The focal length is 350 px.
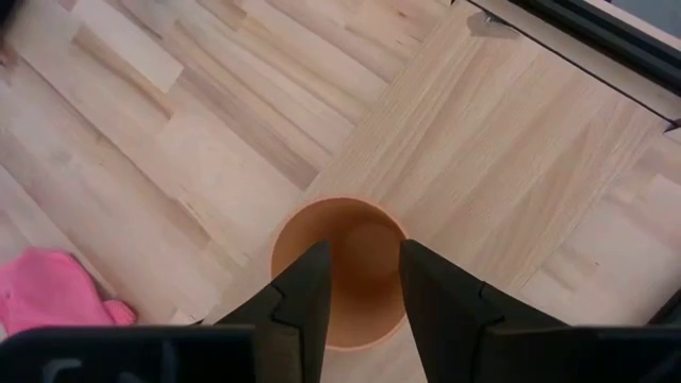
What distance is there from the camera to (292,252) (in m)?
0.212

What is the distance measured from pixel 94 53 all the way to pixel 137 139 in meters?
0.145

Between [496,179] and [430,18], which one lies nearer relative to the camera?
[496,179]

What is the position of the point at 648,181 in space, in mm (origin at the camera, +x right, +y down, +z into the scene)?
(270, -11, 295)

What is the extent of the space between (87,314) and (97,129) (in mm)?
231

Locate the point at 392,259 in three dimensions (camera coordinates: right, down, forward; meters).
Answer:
(0.047, 0.057, 0.301)

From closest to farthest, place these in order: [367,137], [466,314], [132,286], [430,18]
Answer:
[466,314]
[367,137]
[430,18]
[132,286]

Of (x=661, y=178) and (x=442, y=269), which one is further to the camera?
(x=661, y=178)

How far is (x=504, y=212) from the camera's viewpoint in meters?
0.281

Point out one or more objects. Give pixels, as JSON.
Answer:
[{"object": "orange cup", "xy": [341, 270]}]

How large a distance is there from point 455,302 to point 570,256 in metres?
0.304

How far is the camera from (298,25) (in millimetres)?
386

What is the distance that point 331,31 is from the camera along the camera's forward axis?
0.375 metres

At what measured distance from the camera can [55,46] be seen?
0.473 meters

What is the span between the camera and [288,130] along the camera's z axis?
37.9cm

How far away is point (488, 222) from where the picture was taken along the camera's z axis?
0.284 meters

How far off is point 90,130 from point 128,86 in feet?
0.256

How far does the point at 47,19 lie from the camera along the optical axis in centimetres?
48.1
